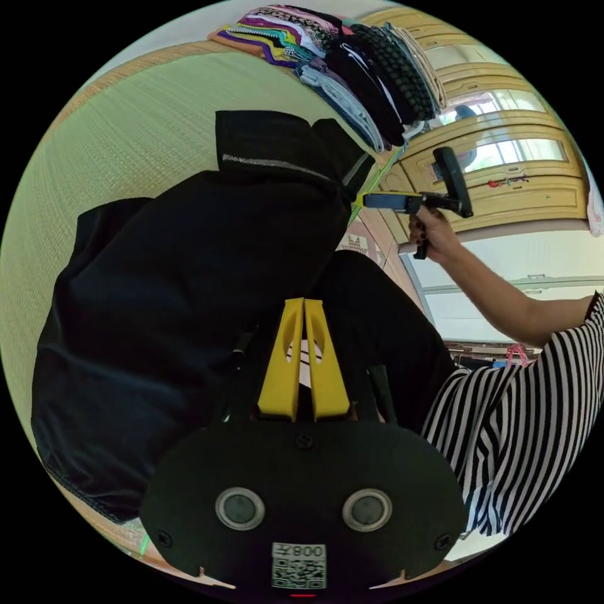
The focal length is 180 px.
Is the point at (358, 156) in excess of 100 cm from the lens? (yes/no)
No.
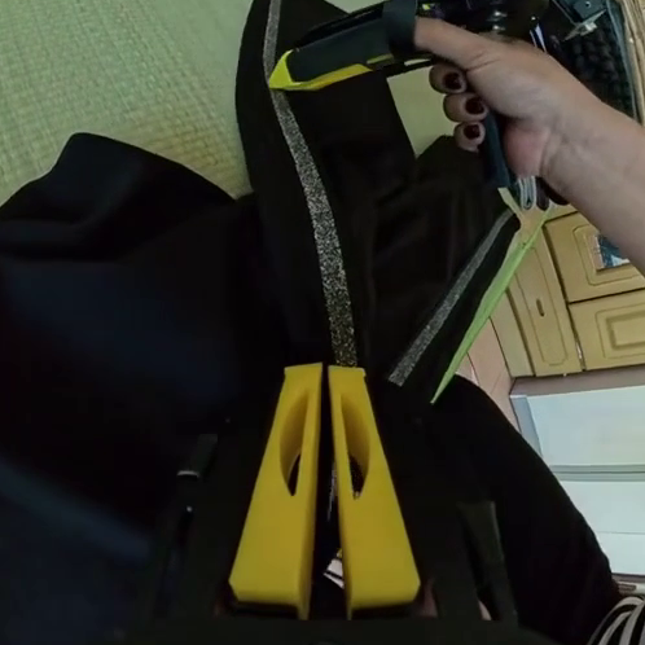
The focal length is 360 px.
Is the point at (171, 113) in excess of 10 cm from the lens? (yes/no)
Yes.
